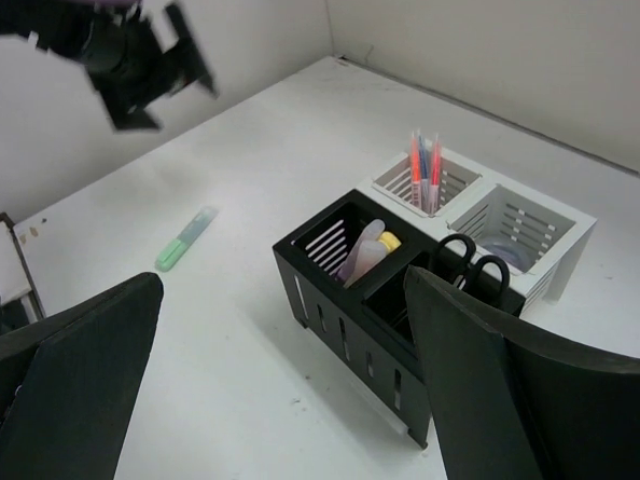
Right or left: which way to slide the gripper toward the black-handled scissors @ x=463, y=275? right
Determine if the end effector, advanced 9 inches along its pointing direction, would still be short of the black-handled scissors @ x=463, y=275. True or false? false
